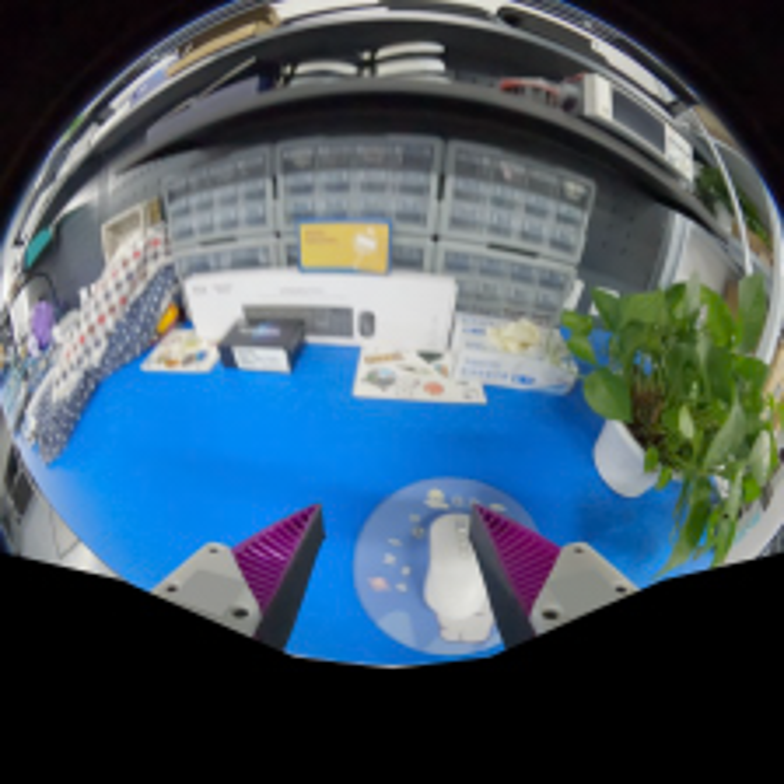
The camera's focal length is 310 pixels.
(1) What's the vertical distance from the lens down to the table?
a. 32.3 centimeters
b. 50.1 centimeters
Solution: a
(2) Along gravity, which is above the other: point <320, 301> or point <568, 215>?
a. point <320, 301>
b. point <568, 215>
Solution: b
